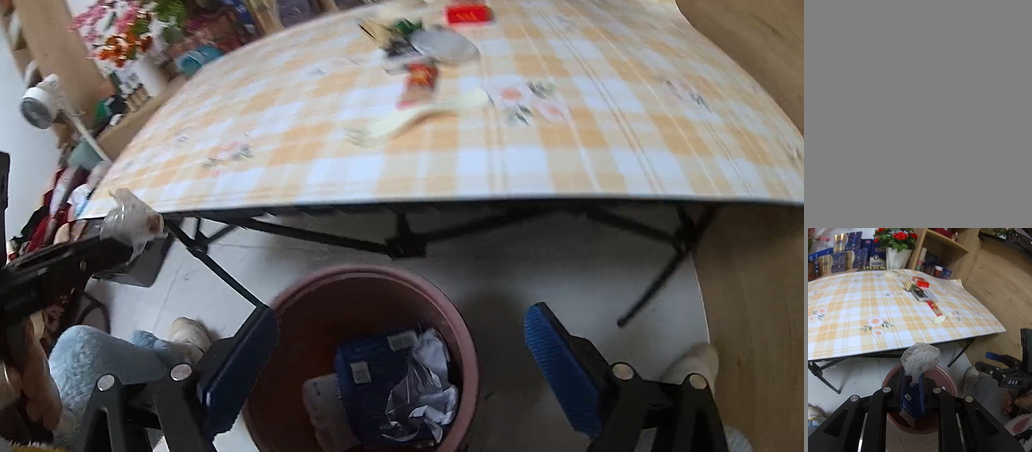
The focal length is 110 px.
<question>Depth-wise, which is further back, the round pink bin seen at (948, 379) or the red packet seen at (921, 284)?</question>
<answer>The red packet.</answer>
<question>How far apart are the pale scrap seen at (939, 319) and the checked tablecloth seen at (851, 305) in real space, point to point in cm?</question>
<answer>I get 25.3 centimeters.</answer>
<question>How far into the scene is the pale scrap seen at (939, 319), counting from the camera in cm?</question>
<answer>30.1 centimeters.</answer>
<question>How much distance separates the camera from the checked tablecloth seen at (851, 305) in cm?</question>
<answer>23.6 centimeters.</answer>
